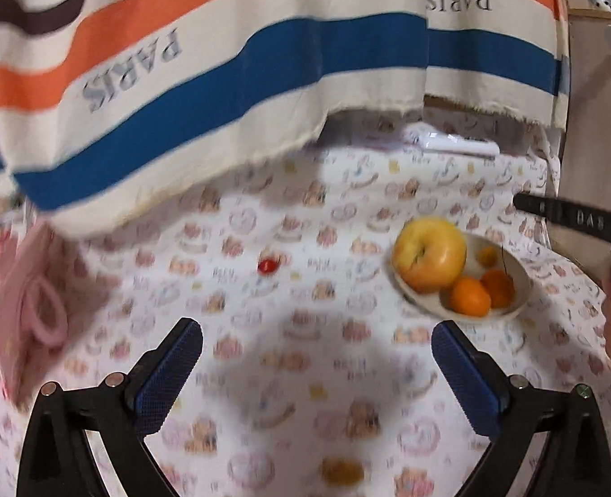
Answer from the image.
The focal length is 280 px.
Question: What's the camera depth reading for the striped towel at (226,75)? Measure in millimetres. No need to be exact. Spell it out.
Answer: Two hundred nineteen millimetres

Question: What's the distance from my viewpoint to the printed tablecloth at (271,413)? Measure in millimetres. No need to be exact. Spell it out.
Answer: One hundred ninety-nine millimetres

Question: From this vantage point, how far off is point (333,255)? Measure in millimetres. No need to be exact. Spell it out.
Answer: Three hundred eighty-nine millimetres

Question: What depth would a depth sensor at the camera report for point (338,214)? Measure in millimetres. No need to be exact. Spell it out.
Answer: Three hundred sixty millimetres

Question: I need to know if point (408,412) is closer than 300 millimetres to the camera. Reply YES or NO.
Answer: YES

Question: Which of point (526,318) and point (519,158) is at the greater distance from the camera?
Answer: Point (519,158)

